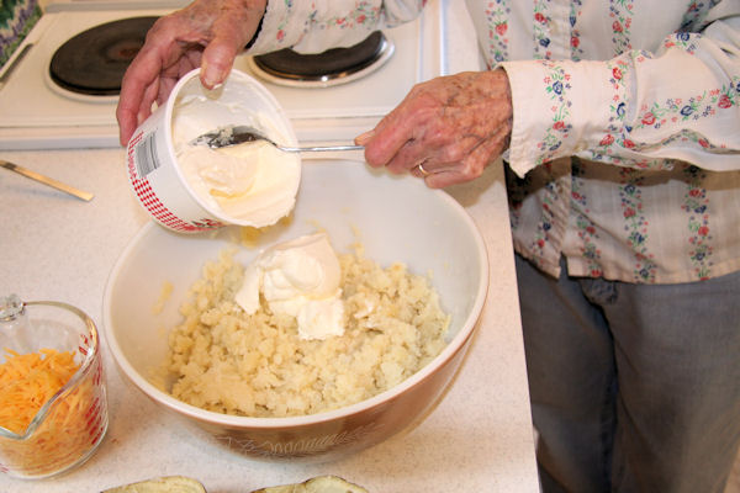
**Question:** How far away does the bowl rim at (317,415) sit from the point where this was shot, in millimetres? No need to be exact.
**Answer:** Approximately 616 mm.

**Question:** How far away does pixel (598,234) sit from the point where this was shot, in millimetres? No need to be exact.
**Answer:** Approximately 883 mm.

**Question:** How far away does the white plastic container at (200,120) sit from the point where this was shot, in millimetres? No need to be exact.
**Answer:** Approximately 734 mm.

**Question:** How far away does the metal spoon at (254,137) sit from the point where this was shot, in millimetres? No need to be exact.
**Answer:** Approximately 741 mm.

